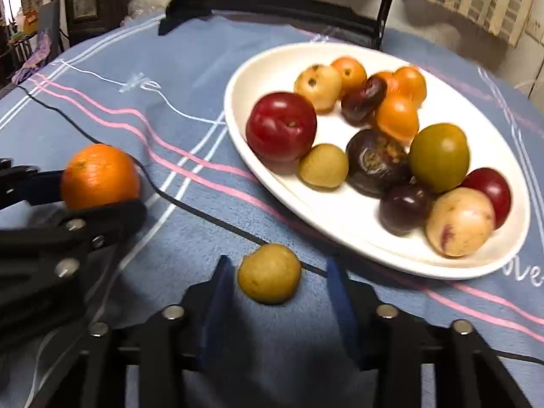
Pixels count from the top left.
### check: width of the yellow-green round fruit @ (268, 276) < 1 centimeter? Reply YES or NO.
NO

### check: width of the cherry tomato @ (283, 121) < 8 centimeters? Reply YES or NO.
YES

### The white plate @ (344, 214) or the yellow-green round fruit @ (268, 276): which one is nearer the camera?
the yellow-green round fruit

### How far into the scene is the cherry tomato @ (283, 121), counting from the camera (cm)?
12.7 centimeters

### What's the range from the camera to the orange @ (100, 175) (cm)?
10.3 centimeters

